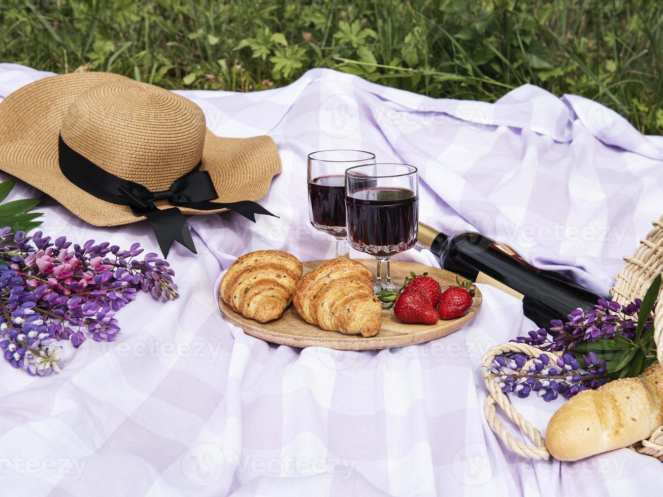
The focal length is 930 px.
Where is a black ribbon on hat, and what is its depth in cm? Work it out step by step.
Position in the image: (145, 198)
Opposite edges: (60, 169), (275, 216)
Apparent size = √((275 − 60)² + (216 − 169)²) = 220 px
True size ≈ 26.7 cm
Depth = focal length × true size / apparent size = 930 × 26.7 / 220 = 112.9 cm
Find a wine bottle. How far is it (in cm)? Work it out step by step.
Position in the image: (507, 273)
Opposite edges: (419, 231), (592, 307)
Apparent size = √((592 − 419)² + (307 − 231)²) = 189 px
True size ≈ 24.3 cm
Depth = focal length × true size / apparent size = 930 × 24.3 / 189 = 119.6 cm
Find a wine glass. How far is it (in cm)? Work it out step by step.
Position in the image: (382, 212)
Opposite edges: (380, 163), (383, 289)
Apparent size = √((383 − 380)² + (289 − 163)²) = 126 px
True size ≈ 13.9 cm
Depth = focal length × true size / apparent size = 930 × 13.9 / 126 = 102.6 cm
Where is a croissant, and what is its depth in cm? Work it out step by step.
Position in the image: (339, 298)
Opposite edges: (298, 282), (379, 317)
Apparent size = √((379 − 298)² + (317 − 282)²) = 88 px
True size ≈ 9.5 cm
Depth = focal length × true size / apparent size = 930 × 9.5 / 88 = 100.4 cm
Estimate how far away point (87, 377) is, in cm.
89.5
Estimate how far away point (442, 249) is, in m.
1.275
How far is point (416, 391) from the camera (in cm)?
94.6
